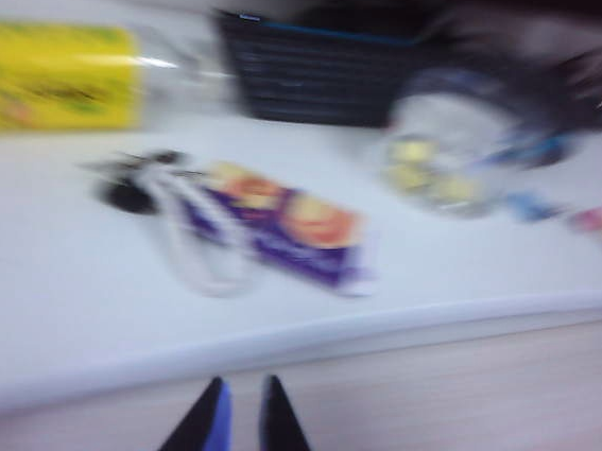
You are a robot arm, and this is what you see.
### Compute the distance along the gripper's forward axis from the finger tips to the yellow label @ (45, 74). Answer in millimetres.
About 198 mm.

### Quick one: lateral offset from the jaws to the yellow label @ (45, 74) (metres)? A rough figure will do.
Should be 0.13 m to the left.

